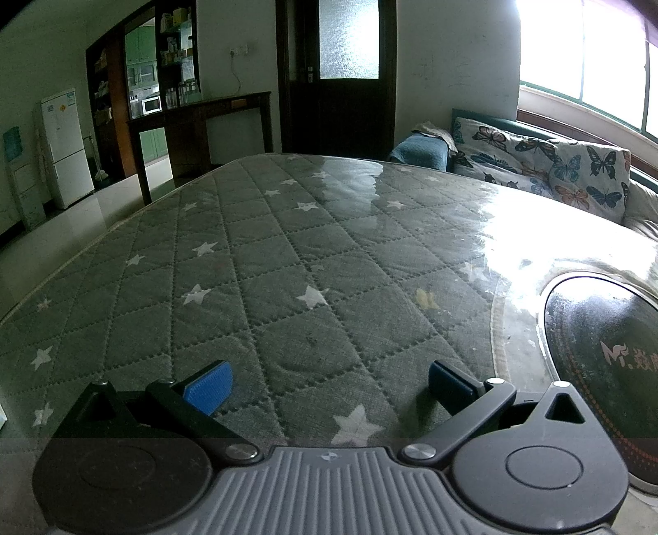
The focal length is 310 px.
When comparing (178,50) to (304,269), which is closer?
(304,269)

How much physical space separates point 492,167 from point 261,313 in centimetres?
159.3

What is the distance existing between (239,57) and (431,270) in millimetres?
2624

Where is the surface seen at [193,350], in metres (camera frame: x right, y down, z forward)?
(-0.091, 0.038, 0.183)

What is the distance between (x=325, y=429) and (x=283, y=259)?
0.16 meters

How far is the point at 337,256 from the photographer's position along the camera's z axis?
0.875 feet

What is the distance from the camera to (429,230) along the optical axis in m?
0.31

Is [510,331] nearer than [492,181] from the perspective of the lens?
Yes

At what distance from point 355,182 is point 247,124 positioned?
2.26 metres

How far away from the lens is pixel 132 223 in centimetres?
35.4

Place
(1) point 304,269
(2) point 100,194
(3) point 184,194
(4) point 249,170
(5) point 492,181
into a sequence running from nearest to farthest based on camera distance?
(1) point 304,269 → (3) point 184,194 → (4) point 249,170 → (5) point 492,181 → (2) point 100,194

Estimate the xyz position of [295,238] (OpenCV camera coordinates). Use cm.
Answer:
(-3.7, -5.3, 29.5)

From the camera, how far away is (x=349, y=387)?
6.41 inches

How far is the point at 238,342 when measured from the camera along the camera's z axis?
189 millimetres

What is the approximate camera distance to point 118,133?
9.739 feet

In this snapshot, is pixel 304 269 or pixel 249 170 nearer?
pixel 304 269

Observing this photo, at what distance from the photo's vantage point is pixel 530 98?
1.65 metres

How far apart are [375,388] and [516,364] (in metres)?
0.10

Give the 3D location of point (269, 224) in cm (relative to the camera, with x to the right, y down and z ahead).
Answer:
(-6.7, -7.3, 32.0)

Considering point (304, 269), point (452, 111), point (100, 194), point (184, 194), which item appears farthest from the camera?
point (100, 194)

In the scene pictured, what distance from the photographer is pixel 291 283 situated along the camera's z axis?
23.7cm

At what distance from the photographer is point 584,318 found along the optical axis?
0.651 ft

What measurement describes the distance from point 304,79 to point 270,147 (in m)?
0.66
